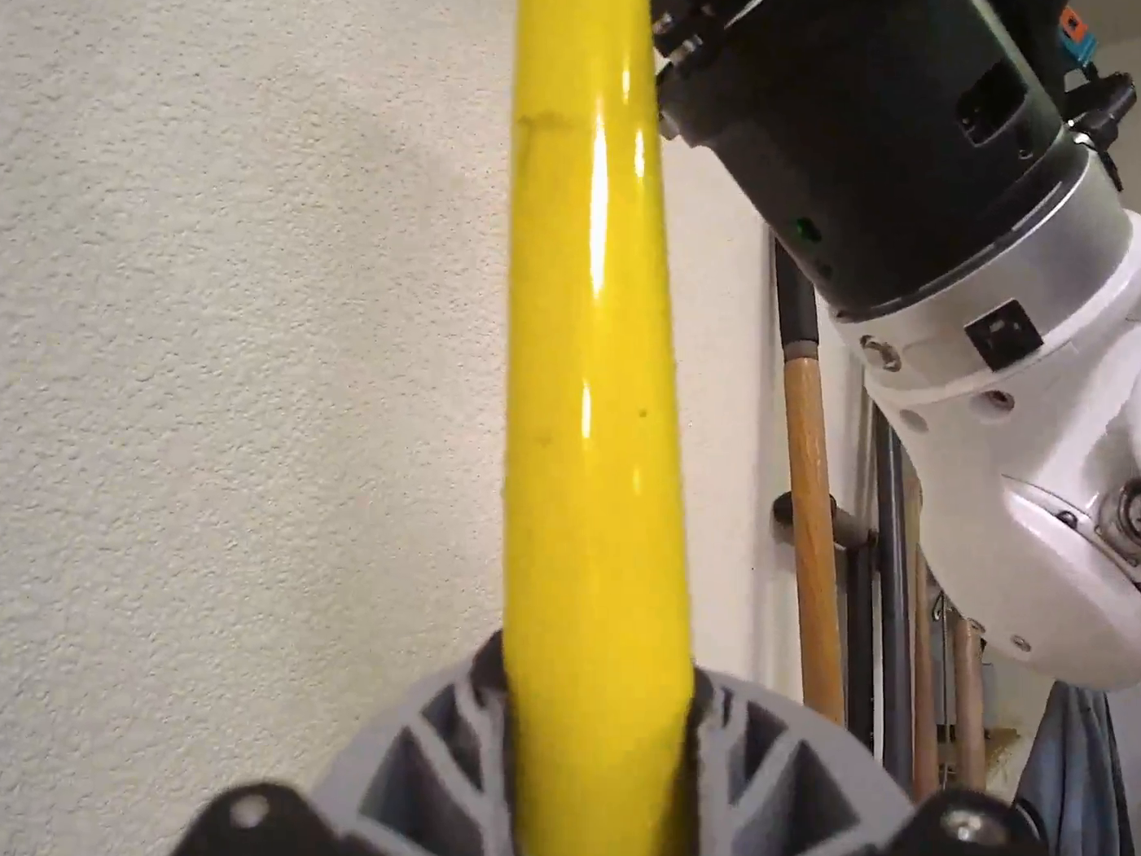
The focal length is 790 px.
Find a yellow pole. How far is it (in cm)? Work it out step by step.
Position in the image: (594, 503)
Edge pixels: (509, 374), (674, 366)
Span in pixels = sqrt((674 - 509)**2 + (374 - 366)**2) = 165 px
Real span ~ 2.4 cm
Distance = focal length * real span / span in pixels = 790 * 2.4 / 165 = 11.5 cm
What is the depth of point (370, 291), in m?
0.37
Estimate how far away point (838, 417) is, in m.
0.93
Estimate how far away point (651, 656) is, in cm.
10.6
